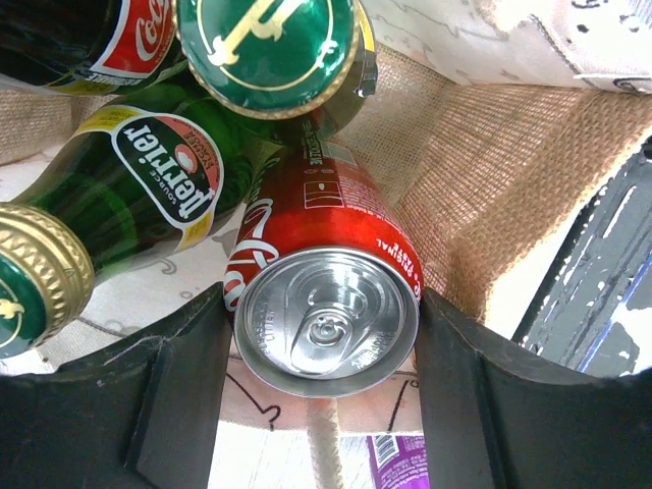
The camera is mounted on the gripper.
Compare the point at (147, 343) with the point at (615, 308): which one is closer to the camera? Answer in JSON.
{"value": "point at (147, 343)"}
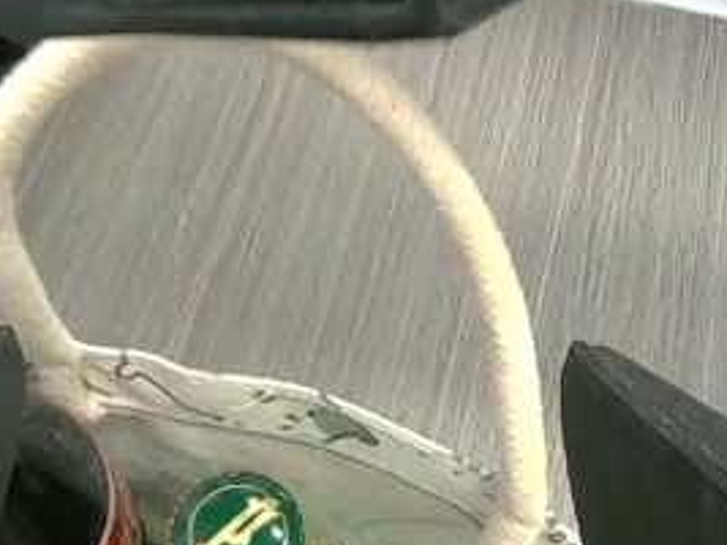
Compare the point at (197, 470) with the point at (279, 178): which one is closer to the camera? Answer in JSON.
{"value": "point at (197, 470)"}
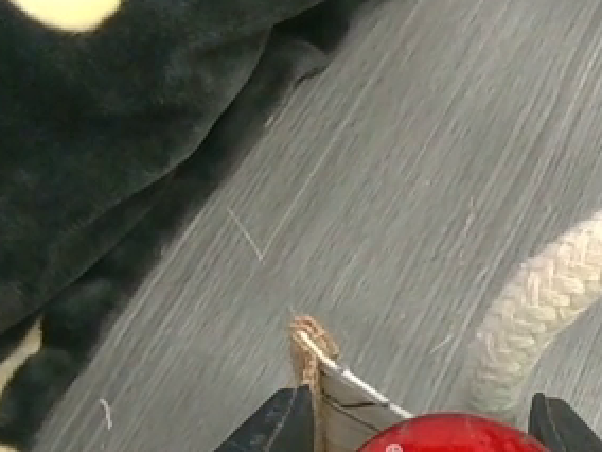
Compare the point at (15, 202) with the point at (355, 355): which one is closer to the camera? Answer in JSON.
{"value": "point at (15, 202)"}
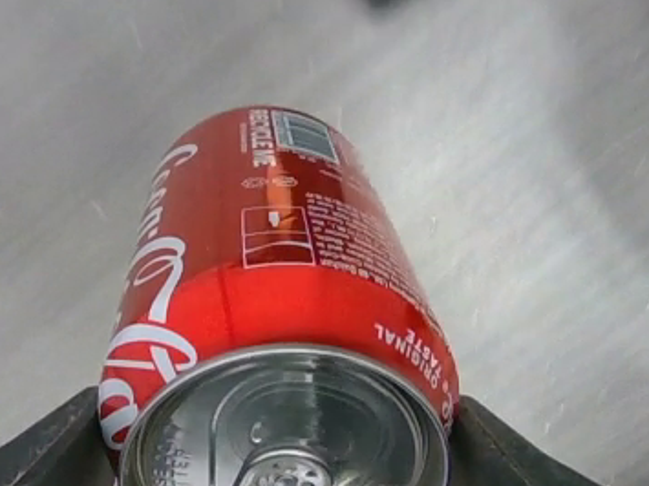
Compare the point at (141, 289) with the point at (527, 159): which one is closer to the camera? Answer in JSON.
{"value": "point at (141, 289)"}
